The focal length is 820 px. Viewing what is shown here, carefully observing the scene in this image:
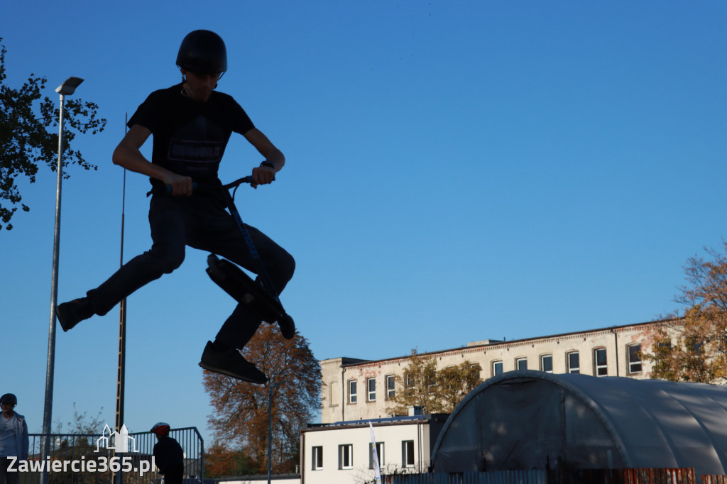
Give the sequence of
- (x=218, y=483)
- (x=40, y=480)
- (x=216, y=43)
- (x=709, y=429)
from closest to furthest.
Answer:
(x=216, y=43), (x=40, y=480), (x=709, y=429), (x=218, y=483)

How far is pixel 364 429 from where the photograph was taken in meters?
57.6

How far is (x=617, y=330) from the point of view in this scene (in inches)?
2648

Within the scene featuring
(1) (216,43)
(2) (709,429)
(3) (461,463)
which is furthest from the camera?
(3) (461,463)

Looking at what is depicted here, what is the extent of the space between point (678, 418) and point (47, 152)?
22736 mm

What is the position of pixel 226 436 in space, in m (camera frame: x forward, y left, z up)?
(69.56, 11.65, -16.61)

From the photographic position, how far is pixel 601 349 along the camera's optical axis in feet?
226

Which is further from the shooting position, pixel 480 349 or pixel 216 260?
pixel 480 349

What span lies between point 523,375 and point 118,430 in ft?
44.9

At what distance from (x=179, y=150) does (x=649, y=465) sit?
73.5 feet

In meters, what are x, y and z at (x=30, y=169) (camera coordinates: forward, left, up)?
(27.89, 11.36, 2.46)

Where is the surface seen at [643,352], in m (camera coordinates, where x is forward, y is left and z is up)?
(63.06, -21.64, -8.53)

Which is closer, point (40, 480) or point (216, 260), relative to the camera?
point (216, 260)

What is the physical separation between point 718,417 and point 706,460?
274cm

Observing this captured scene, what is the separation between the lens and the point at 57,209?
22578 mm

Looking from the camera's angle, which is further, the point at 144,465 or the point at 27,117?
the point at 27,117

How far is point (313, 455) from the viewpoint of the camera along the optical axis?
2411 inches

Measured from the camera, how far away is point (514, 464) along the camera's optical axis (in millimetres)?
28406

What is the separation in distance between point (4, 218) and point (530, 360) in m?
54.9

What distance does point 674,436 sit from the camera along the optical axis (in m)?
25.1

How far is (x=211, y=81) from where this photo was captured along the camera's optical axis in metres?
5.02

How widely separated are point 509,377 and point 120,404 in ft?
44.1

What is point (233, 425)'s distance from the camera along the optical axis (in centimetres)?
6956
